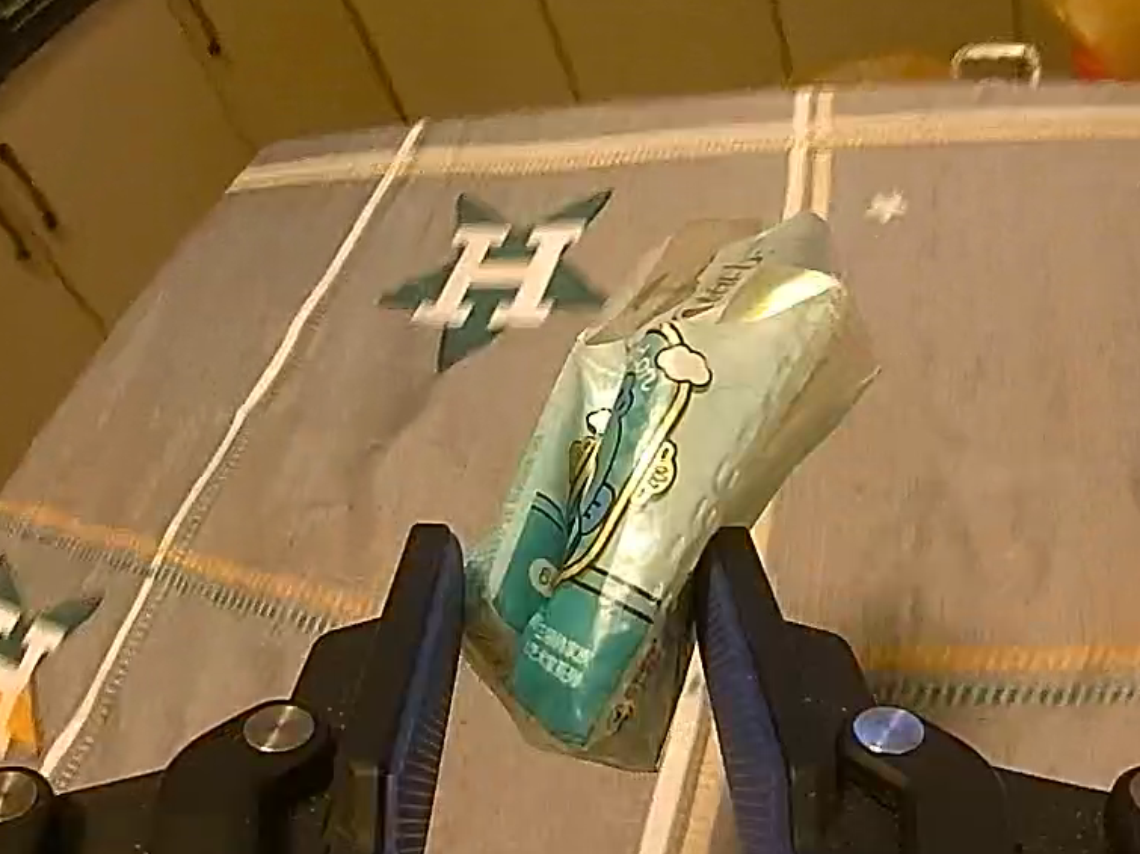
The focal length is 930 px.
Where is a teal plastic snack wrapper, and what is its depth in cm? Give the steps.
Position in the image: (650, 479)
Endpoints: (544, 406), (756, 524)
Apparent span = √((756 − 544)² + (524 − 406)²) = 243 px
True span ≈ 3.3 cm
Distance = focal length × true span / apparent span = 930 × 3.3 / 243 = 12.6 cm
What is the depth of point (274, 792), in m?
0.070
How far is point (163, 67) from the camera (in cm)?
118.2
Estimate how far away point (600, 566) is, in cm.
11.1
